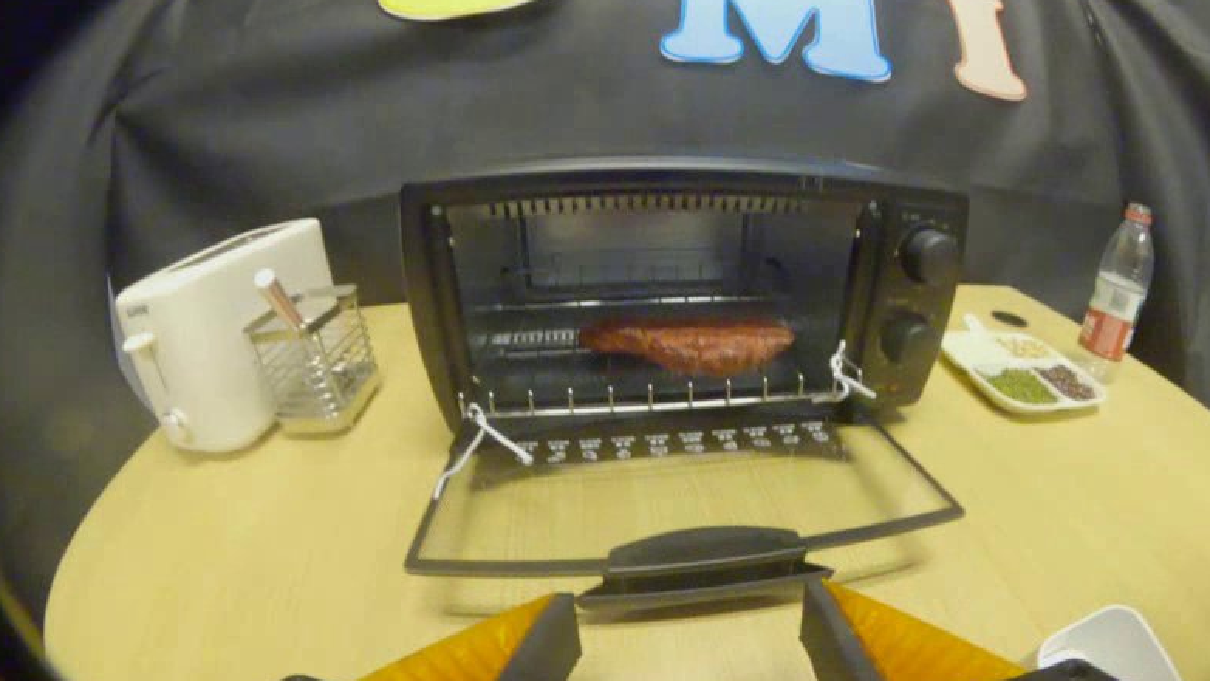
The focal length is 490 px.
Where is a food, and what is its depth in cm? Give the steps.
Position in the image: (689, 342)
Edges: (588, 350), (790, 346)
Size in pixels = √((790 − 588)² + (350 − 346)²) = 202 px
Actual size ≈ 13.4 cm
Depth = focal length × actual size / size in pixels = 490 × 13.4 / 202 = 32.5 cm
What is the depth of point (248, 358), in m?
0.299
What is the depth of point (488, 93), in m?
0.498
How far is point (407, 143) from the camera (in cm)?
50.1
